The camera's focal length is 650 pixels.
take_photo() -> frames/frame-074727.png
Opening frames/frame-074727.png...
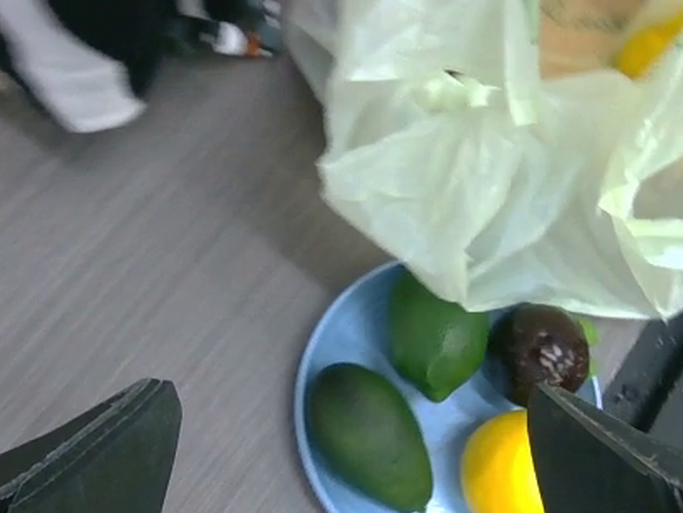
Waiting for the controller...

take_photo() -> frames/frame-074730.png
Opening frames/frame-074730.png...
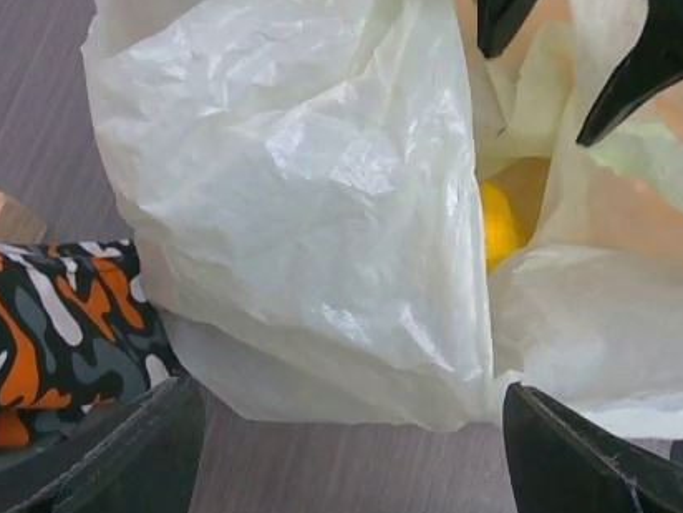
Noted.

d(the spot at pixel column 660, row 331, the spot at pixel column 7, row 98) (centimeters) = 46.2
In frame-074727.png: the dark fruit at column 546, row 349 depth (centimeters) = 37.6
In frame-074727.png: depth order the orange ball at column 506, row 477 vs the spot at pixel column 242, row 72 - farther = spot at pixel column 242, row 72
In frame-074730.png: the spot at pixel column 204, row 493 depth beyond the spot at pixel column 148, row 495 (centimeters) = 28.4
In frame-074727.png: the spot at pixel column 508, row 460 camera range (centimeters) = 34.8
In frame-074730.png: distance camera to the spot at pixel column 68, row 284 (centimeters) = 31.9
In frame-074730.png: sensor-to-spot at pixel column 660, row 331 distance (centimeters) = 27.4
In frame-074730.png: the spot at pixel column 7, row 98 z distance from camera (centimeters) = 49.1
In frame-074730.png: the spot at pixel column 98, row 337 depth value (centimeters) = 32.4
